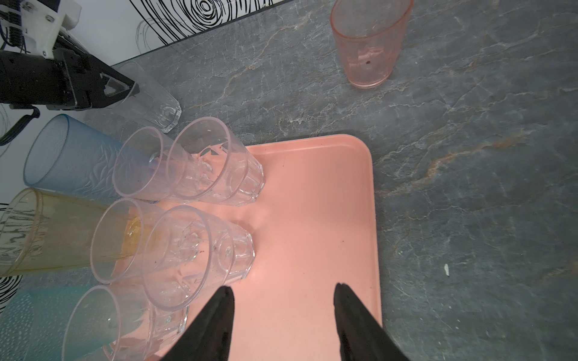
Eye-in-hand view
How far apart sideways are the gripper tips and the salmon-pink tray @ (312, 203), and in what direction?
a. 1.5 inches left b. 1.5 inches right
b
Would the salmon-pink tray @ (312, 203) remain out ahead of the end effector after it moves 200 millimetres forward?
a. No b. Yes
a
